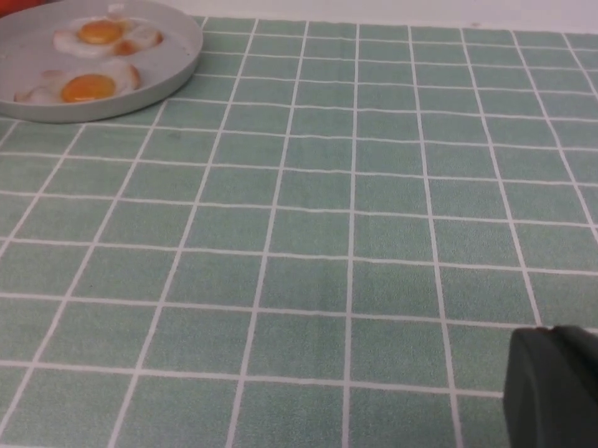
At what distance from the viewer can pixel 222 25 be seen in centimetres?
54.6

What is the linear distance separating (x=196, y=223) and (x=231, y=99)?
0.144 metres

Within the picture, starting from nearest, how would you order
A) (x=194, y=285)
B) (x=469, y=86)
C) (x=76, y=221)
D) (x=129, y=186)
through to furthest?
(x=194, y=285) → (x=76, y=221) → (x=129, y=186) → (x=469, y=86)

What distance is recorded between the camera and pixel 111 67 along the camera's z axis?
45.9 cm

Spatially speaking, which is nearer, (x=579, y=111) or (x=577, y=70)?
(x=579, y=111)

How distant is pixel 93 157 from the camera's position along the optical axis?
0.391 meters

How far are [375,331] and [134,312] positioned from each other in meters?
0.123

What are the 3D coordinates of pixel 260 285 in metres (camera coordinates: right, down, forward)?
(-0.021, 0.033, 0.305)

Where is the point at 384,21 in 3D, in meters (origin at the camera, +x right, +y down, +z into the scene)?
(0.083, -0.196, 0.549)

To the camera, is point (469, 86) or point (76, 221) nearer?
point (76, 221)

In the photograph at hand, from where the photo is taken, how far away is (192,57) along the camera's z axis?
465 millimetres

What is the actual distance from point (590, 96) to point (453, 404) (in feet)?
1.045

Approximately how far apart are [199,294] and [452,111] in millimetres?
249

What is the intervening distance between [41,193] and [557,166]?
1.111ft

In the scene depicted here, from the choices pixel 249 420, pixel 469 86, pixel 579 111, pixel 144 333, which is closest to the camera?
pixel 249 420

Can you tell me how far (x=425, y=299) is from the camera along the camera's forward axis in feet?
0.970

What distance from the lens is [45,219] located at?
344 millimetres

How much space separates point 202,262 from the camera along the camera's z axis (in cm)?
31.7

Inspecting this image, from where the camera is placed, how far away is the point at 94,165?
0.385m

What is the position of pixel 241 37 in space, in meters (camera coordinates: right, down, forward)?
(-0.053, -0.172, 0.528)

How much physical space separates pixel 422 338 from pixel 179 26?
370mm

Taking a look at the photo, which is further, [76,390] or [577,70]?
[577,70]

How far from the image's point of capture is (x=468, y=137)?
1.337 feet
